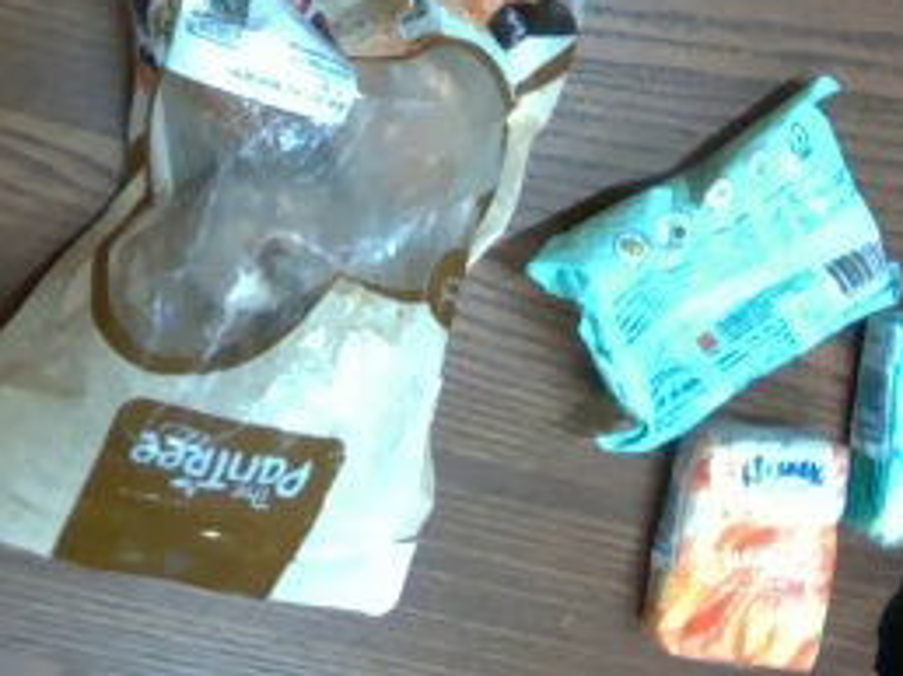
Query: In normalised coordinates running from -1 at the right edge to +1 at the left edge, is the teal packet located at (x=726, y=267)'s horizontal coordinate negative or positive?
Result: negative
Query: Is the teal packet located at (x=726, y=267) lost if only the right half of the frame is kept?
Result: no
